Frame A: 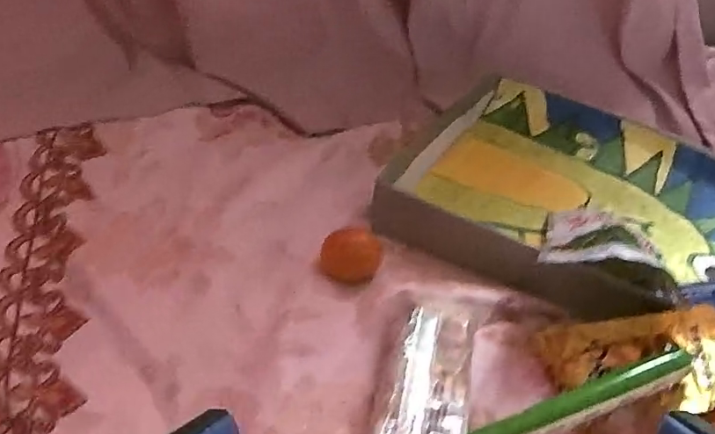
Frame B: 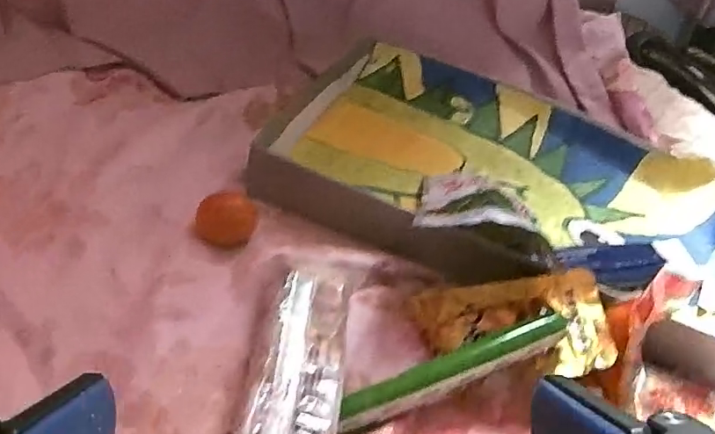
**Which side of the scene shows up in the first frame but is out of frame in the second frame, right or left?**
left

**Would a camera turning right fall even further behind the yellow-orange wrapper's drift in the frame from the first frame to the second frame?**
yes

